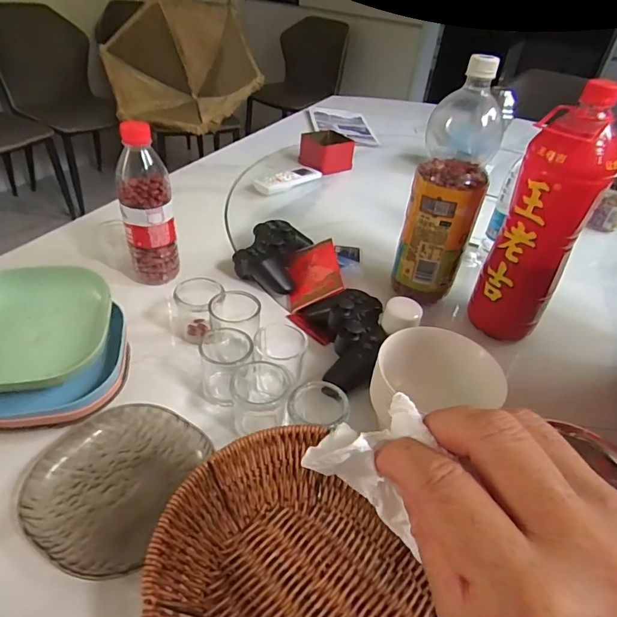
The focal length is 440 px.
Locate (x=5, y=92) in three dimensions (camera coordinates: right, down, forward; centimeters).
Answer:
(-144.9, -103.2, 211.8)

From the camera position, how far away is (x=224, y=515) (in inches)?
13.55

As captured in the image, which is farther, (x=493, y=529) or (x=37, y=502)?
(x=37, y=502)

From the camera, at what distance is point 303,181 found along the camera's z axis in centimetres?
90.2

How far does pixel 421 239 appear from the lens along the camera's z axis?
56.3 cm

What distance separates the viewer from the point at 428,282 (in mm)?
592

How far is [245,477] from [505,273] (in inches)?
14.85

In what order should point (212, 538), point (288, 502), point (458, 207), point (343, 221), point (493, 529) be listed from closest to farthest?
point (493, 529) → point (212, 538) → point (288, 502) → point (458, 207) → point (343, 221)

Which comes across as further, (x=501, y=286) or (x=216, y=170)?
(x=216, y=170)

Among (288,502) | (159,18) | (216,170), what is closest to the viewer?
(288,502)

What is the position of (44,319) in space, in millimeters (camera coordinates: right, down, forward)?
(-271, 11, 456)

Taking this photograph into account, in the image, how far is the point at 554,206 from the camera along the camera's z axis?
0.465 m

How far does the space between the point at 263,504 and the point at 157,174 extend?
39.7cm

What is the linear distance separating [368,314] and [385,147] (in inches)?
30.05

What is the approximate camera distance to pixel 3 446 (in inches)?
15.78

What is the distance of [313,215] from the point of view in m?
0.823

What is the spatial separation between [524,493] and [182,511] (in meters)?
0.251

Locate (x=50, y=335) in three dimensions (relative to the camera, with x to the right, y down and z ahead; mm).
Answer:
(-263, 27, 450)

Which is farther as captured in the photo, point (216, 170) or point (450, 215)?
point (216, 170)

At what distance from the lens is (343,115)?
4.416 feet

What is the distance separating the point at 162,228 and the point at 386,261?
32.4 centimetres

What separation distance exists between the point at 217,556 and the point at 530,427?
0.894 ft

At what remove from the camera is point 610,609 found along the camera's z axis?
4.24 inches
